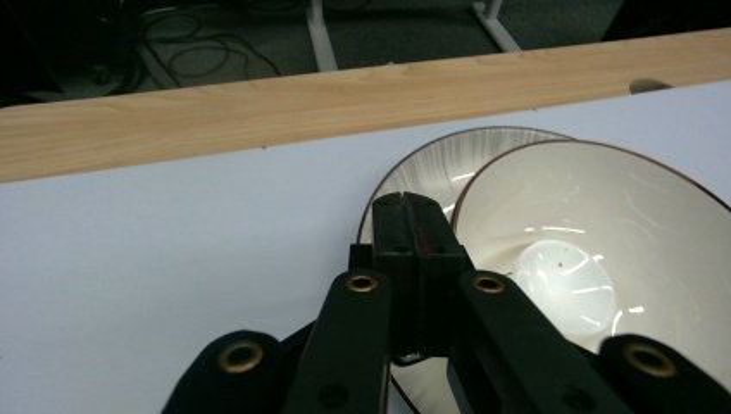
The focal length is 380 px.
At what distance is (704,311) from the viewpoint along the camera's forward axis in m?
0.14

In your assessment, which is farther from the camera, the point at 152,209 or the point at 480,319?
the point at 152,209

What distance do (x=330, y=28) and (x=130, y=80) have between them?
27.68 inches

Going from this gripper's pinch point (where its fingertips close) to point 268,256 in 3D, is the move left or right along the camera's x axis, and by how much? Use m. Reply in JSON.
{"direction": "left", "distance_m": 0.062}

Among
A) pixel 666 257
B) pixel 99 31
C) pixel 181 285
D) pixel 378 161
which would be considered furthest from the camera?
pixel 99 31

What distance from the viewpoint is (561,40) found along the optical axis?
145.1cm

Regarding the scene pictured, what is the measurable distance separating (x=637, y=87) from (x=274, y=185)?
33.9cm

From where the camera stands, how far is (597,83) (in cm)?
34.2

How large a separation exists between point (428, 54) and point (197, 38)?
0.82 m

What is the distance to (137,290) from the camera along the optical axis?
185 mm

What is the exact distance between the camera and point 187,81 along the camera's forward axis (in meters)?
1.18

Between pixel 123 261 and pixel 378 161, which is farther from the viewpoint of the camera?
pixel 378 161

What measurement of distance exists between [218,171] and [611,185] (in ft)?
0.68

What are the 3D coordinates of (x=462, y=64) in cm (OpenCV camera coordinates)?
(9.0, -13.3, 34.7)

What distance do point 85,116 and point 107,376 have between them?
206 mm

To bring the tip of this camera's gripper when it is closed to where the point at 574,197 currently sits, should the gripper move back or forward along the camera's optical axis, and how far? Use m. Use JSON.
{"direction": "forward", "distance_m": 0.050}

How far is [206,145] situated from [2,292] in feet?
0.45

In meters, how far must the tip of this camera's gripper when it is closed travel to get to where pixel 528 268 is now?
0.09

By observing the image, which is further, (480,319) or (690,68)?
(690,68)

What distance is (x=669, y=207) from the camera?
0.15 m

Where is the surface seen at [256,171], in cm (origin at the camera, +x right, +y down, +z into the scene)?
(-6.8, -2.2, 23.1)

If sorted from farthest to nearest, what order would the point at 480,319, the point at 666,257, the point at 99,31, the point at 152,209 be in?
the point at 99,31 → the point at 152,209 → the point at 666,257 → the point at 480,319

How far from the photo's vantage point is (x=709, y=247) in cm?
14.1

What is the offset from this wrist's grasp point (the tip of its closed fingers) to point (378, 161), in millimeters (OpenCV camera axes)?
(-2, -37, 128)

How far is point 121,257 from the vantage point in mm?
194

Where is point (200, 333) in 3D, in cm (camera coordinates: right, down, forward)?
(-7.8, 5.9, 17.5)

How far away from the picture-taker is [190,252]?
0.649 feet
